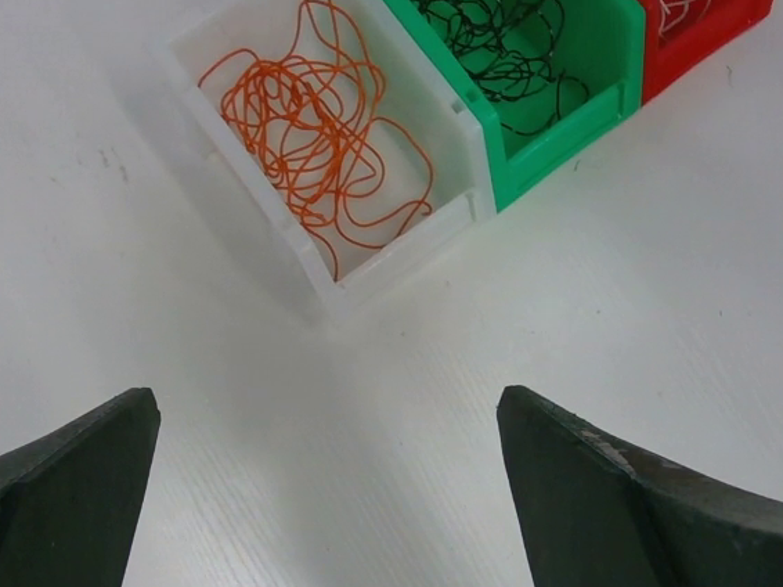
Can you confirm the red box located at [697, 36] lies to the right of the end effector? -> Yes.
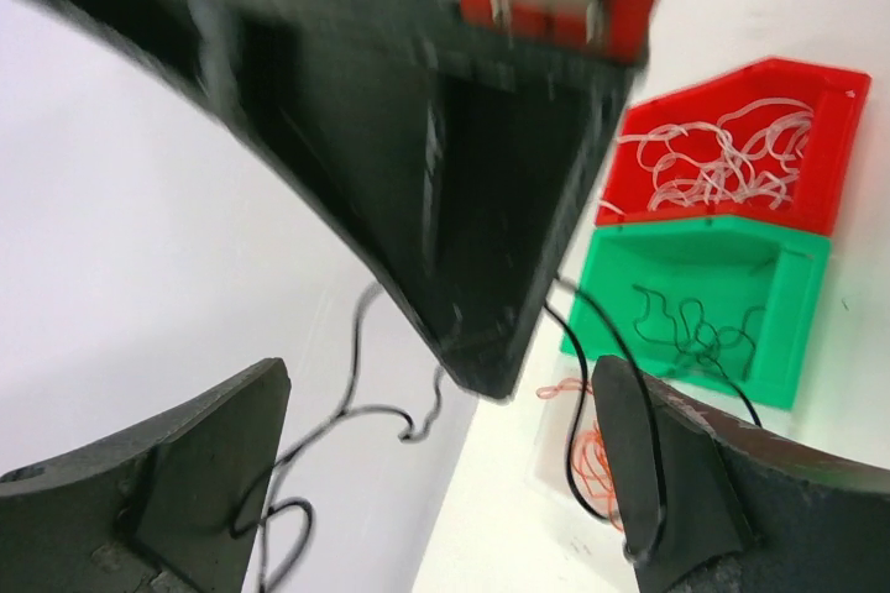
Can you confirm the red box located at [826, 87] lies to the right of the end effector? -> Yes.
